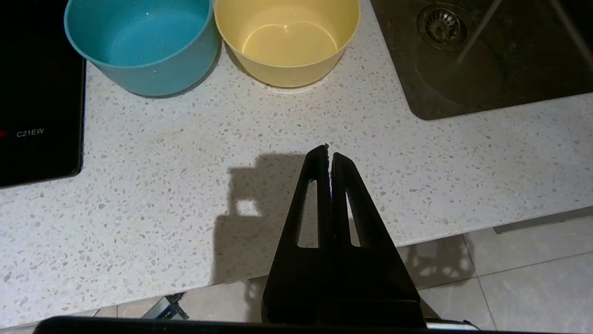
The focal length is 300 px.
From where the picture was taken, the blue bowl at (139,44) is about 295 mm away.
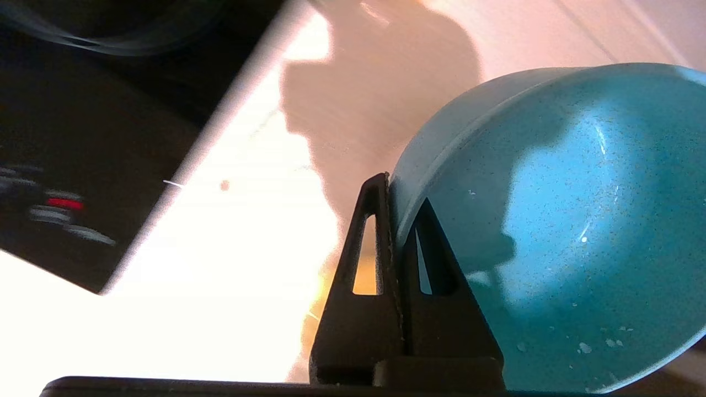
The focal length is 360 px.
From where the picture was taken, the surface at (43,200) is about 290 mm away.
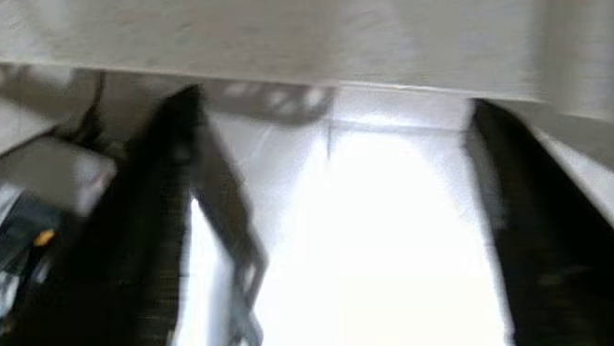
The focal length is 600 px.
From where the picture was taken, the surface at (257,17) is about 254 mm away.
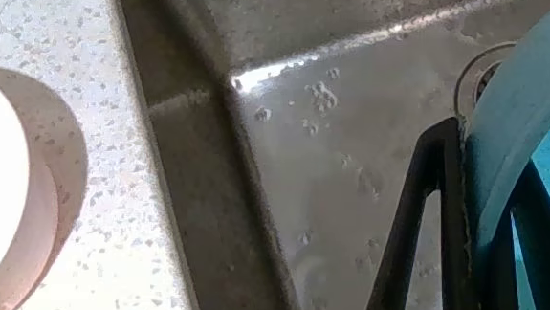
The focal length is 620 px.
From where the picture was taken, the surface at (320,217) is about 478 mm away.
